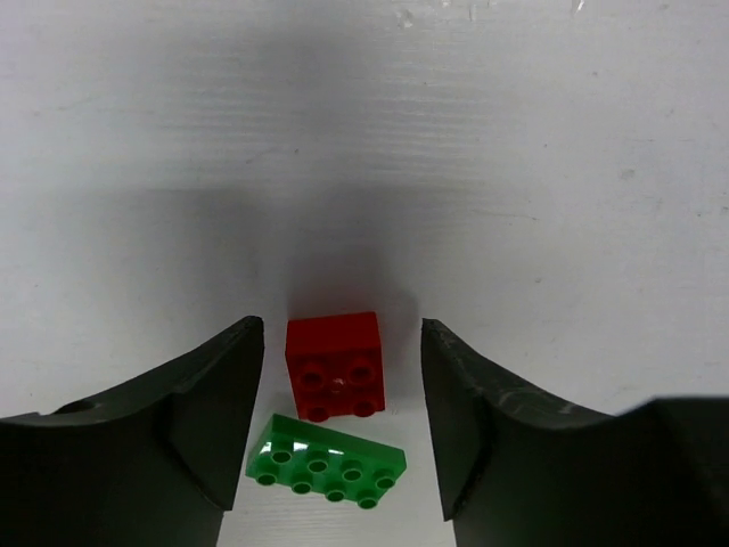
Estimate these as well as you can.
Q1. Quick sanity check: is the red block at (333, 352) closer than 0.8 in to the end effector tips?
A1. yes

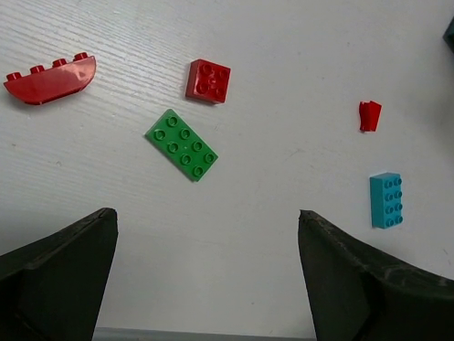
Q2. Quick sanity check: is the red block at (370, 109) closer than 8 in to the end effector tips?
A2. no

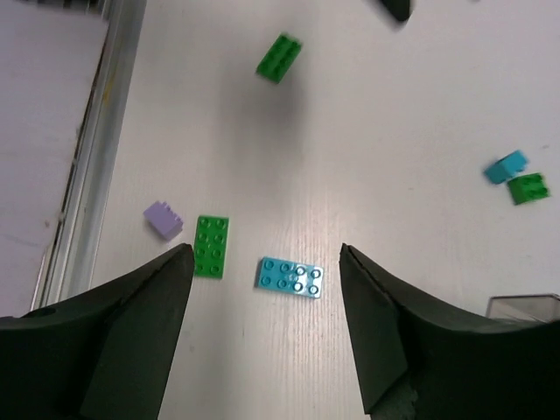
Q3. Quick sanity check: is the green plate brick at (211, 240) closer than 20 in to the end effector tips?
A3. yes

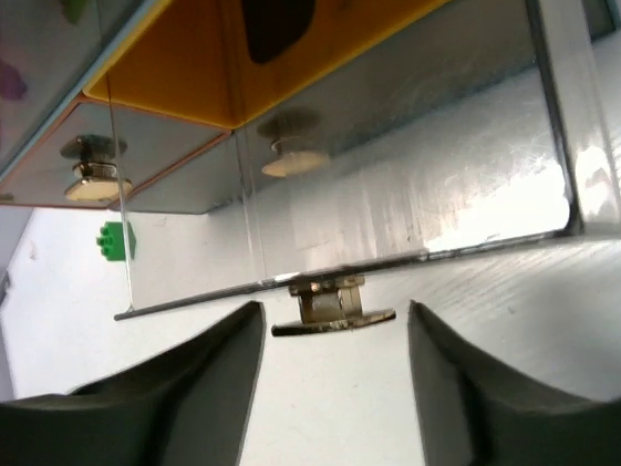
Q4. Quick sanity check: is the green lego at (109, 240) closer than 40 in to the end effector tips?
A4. yes

